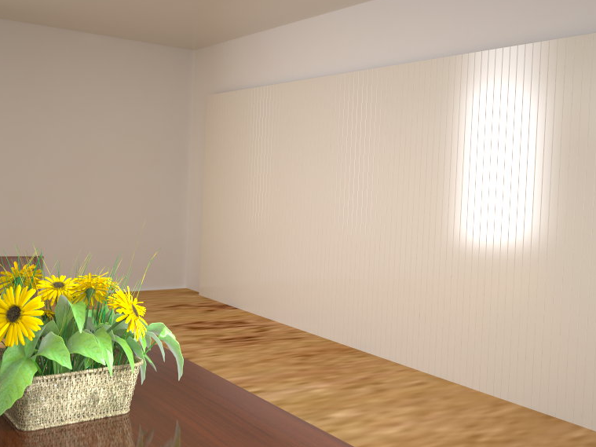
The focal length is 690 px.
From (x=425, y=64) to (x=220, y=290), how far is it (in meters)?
3.14

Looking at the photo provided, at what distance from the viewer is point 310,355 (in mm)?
4652

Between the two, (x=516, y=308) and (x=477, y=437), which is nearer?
(x=477, y=437)

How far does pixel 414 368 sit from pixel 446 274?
67 cm

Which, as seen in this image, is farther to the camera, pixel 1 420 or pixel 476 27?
pixel 476 27

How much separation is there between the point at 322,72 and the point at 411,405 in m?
2.73

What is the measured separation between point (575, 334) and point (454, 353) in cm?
85

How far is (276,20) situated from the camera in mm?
5623

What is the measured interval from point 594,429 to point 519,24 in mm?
2168

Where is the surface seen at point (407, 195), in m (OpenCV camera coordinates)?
(0.71, -0.18, 4.43)

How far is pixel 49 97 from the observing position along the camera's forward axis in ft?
21.0

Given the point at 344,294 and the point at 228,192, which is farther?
the point at 228,192

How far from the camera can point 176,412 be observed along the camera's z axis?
117 cm

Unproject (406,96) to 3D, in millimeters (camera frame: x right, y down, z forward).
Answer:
(702, -824, 4440)

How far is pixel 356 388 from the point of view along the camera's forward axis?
3938mm

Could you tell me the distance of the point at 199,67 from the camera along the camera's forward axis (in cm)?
705

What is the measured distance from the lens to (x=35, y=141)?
6.38 m

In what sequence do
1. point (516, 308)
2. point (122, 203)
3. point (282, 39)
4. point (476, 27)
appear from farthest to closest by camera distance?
point (122, 203) > point (282, 39) > point (476, 27) > point (516, 308)

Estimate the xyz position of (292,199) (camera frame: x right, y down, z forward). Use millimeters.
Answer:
(-42, -189, 5532)

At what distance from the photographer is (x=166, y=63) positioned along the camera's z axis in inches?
276

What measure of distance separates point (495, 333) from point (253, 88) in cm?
320

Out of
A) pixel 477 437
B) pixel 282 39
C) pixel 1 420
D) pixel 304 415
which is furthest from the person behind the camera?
pixel 282 39

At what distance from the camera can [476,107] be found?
13.0 ft
